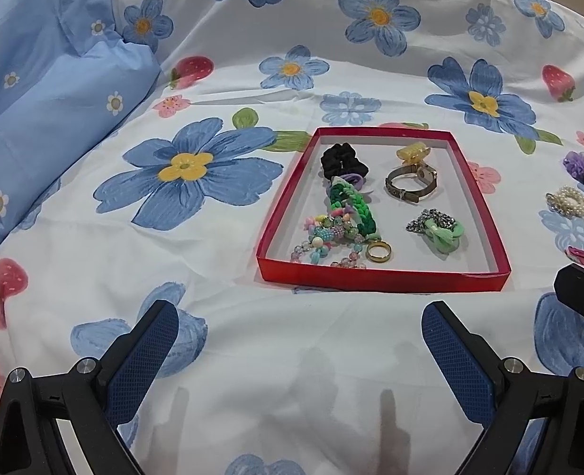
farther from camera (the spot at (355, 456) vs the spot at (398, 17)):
The spot at (398, 17)
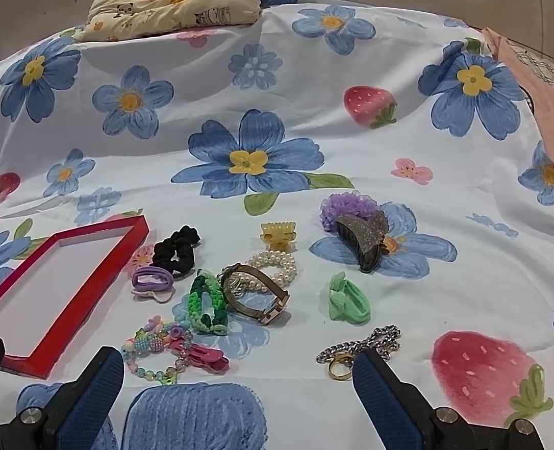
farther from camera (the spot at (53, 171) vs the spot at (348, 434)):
The spot at (53, 171)
